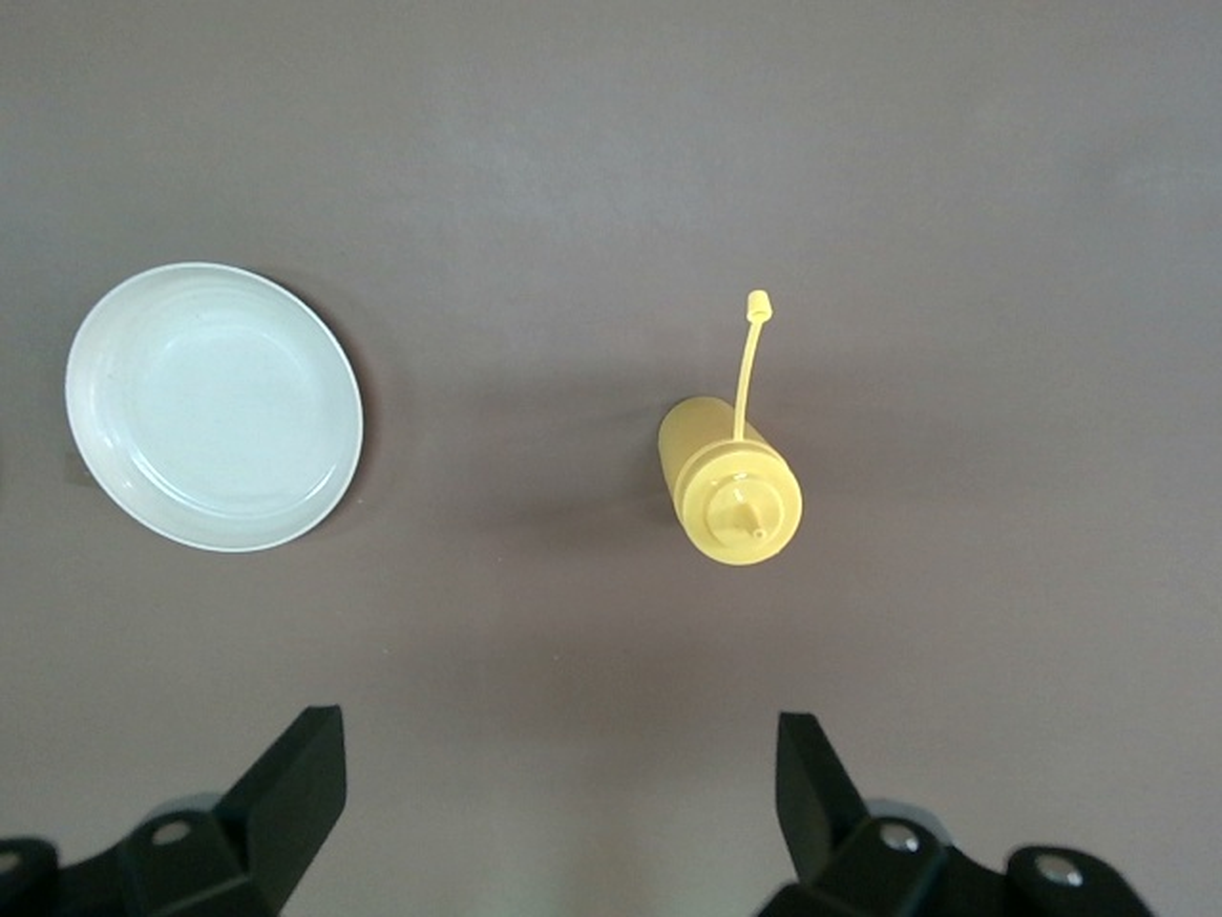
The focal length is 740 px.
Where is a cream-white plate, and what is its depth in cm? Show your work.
Location: (214, 396)
Edges: (67, 407), (359, 407)
Span in pixels = 359 − 67 = 292 px
Actual span ≈ 19.6 cm
Depth = focal length × actual span ÷ span in pixels = 740 × 19.6 ÷ 292 = 49.7 cm
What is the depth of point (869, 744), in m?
0.593
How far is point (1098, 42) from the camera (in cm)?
47.3
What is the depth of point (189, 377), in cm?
50.8
